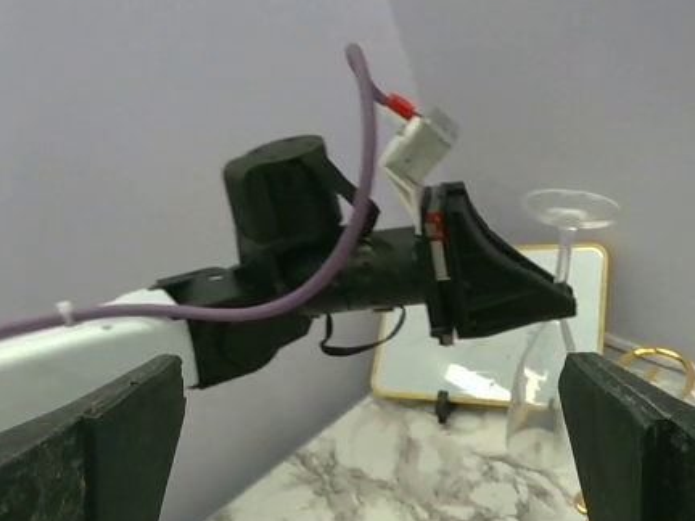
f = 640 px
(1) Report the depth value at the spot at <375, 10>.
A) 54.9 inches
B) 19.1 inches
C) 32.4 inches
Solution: C) 32.4 inches
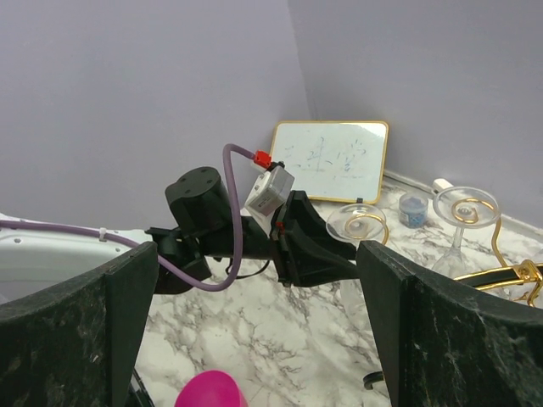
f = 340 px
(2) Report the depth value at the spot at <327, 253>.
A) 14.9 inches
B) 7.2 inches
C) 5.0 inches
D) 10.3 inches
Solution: A) 14.9 inches
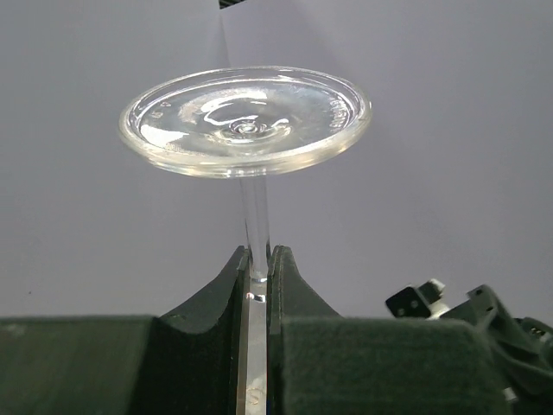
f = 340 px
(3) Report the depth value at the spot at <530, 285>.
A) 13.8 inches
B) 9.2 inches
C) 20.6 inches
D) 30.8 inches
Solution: D) 30.8 inches
